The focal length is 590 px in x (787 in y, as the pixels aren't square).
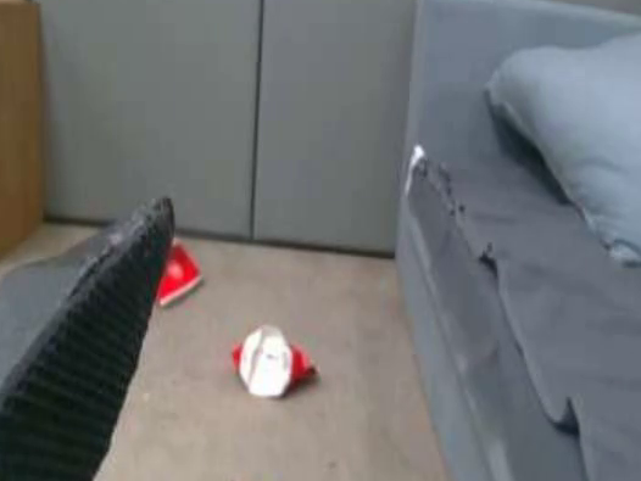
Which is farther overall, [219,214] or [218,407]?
[219,214]

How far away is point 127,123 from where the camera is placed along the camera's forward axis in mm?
1663

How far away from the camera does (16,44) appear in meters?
1.47

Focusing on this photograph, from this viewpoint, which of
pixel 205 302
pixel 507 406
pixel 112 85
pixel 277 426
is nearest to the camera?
pixel 507 406

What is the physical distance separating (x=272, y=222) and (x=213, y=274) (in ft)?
0.90

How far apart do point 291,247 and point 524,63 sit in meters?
0.78

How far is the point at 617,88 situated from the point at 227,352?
0.84m

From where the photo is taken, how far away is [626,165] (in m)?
0.88

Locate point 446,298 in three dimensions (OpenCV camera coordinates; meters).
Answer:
(0.188, 0.064, 0.876)

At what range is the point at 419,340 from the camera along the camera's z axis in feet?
3.93

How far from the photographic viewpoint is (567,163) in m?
1.02

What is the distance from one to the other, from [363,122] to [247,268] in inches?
17.42

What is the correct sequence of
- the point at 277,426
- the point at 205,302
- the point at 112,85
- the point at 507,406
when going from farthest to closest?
the point at 112,85
the point at 205,302
the point at 277,426
the point at 507,406

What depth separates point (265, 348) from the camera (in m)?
1.12

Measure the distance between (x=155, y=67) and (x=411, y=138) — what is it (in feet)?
2.29

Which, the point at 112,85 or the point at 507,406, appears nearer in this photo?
the point at 507,406

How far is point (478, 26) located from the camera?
1436mm

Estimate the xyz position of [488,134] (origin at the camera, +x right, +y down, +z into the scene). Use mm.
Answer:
(425, -203, 1473)

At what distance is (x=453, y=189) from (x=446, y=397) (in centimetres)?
27.7

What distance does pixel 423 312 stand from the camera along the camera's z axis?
3.825 ft

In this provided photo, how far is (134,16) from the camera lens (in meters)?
1.59

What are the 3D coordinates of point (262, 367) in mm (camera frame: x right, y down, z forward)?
(-103, 172, 1114)

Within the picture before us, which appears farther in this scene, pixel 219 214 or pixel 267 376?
pixel 219 214
